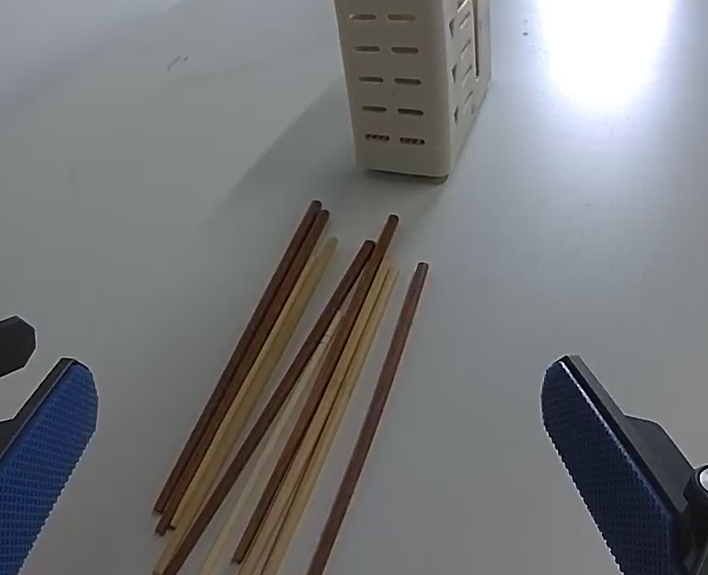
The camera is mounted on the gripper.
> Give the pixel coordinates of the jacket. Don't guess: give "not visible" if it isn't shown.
not visible
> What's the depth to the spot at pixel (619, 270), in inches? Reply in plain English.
Estimated at 12.4 inches.
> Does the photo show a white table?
yep
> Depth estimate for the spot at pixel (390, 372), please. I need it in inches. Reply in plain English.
About 11.0 inches.
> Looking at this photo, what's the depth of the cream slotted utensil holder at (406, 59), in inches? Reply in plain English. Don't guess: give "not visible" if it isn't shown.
Estimated at 13.5 inches.
